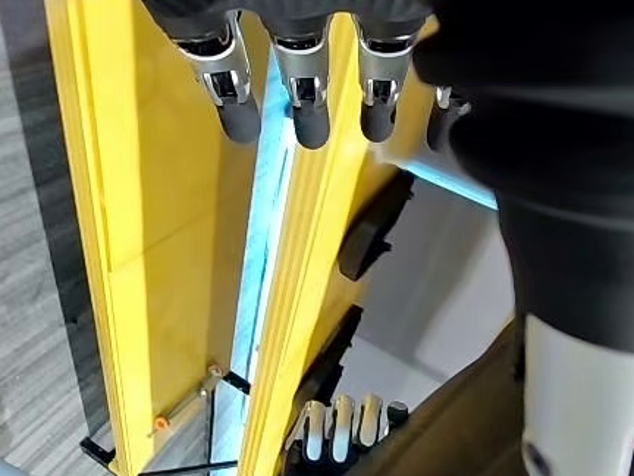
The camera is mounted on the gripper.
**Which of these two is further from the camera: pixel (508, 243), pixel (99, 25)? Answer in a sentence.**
It's pixel (99, 25).

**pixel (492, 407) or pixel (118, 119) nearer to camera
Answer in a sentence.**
It's pixel (492, 407).

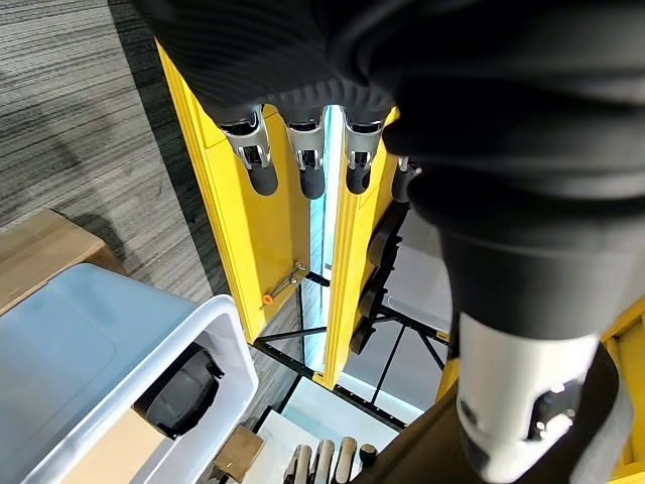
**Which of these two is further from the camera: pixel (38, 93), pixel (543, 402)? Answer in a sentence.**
It's pixel (38, 93).

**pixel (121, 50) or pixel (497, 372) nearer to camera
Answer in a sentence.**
It's pixel (497, 372).

